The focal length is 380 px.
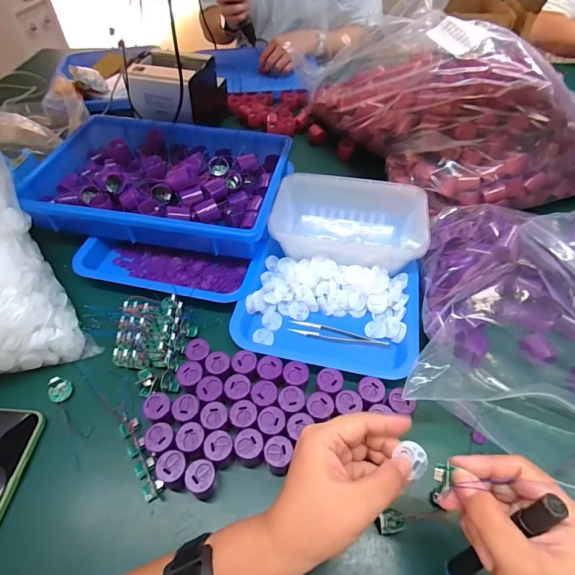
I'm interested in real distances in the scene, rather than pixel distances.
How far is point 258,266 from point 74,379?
0.27 metres

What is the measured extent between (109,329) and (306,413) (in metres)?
0.26

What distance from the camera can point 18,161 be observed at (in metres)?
0.58

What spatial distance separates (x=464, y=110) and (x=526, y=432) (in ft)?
1.46

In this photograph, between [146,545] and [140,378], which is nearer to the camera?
[146,545]

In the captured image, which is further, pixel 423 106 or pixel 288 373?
pixel 423 106

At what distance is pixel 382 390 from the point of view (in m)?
0.41

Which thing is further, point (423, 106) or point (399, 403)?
point (423, 106)

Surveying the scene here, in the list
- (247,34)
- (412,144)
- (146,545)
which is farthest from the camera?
(247,34)

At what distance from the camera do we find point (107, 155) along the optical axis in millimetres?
608

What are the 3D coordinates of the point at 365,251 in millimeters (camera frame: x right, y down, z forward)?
(113, -53, 547)

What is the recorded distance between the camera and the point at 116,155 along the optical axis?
23.86 inches

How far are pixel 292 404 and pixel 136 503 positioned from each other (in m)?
0.18

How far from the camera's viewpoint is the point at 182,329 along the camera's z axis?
475 millimetres

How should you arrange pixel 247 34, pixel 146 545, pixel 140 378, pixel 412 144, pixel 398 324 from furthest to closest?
pixel 247 34 > pixel 412 144 > pixel 398 324 > pixel 140 378 > pixel 146 545

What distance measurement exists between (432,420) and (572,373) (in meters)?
0.17

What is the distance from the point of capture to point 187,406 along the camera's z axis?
40.2cm

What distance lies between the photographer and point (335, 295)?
502mm

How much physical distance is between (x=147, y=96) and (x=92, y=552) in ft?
2.26

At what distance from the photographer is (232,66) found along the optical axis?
106.2 centimetres

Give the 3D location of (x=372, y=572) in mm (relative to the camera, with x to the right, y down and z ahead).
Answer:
(74, 246, 342)

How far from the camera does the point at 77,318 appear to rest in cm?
47.9

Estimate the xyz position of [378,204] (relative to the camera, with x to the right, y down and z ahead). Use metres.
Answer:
(0.141, -0.129, 0.578)
